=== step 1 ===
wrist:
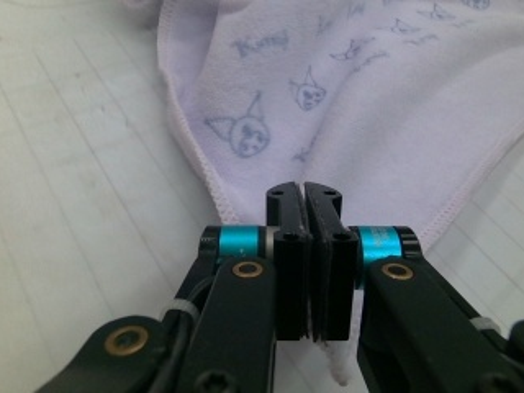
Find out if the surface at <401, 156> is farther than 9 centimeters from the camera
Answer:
Yep
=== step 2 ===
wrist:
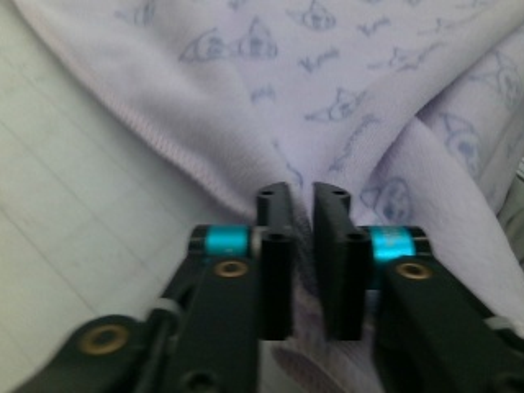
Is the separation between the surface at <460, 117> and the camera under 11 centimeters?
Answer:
Nope
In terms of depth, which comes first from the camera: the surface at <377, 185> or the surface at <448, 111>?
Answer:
surface at <377, 185>
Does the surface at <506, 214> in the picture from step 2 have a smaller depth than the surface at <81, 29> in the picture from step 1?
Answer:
Nope
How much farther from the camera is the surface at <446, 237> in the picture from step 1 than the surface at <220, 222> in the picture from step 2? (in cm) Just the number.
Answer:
3.5
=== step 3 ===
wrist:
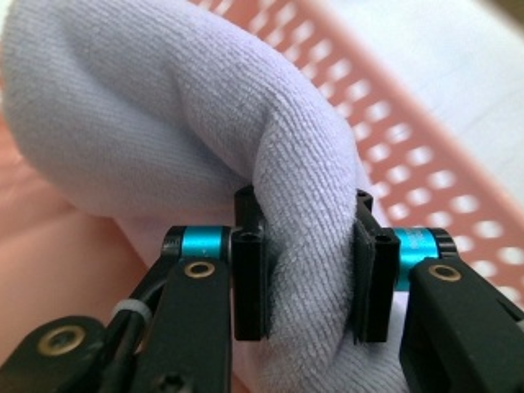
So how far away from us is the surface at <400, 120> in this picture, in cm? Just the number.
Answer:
19.3
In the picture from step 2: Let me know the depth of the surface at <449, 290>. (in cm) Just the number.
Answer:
6.3
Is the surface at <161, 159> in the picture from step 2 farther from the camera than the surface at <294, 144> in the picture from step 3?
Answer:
Yep
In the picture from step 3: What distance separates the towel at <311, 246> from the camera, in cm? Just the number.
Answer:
8.1
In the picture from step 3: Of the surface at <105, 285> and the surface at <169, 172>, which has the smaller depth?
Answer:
surface at <169, 172>
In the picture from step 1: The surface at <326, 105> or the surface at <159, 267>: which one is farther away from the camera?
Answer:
surface at <326, 105>
